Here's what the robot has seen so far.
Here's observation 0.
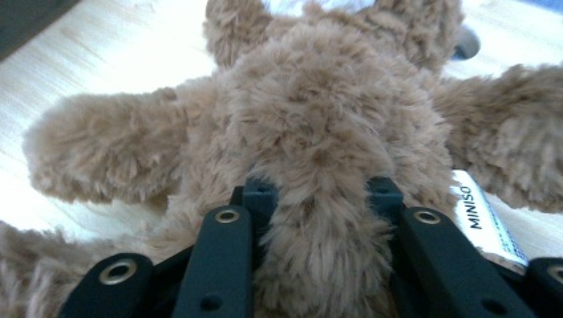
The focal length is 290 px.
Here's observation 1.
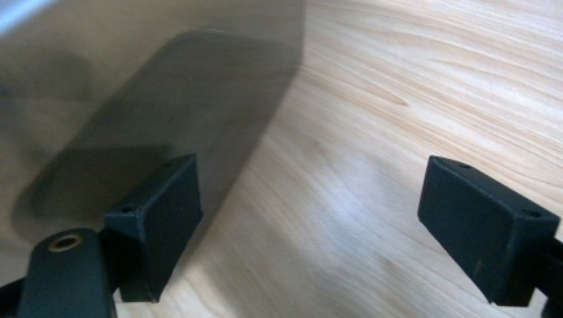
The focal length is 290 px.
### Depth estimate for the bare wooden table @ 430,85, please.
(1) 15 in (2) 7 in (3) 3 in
2

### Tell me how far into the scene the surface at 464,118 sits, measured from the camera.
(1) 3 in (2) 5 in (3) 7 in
3

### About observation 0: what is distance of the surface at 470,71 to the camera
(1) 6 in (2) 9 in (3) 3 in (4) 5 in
2

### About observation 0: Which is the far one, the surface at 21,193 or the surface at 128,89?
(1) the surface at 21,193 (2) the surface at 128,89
2

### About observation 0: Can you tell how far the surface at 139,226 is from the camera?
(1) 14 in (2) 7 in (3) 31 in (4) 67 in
2

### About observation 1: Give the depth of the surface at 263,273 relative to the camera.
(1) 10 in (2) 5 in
2

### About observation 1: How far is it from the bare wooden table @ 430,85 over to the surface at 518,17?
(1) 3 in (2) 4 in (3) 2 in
2

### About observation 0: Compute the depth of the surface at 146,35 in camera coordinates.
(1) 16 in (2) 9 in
2

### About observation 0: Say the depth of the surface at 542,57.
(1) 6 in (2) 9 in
2

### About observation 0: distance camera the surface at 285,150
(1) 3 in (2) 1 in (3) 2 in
1

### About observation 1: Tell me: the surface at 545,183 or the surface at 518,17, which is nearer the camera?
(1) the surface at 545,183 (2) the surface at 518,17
1

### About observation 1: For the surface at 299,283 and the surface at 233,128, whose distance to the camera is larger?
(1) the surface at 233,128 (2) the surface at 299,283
1

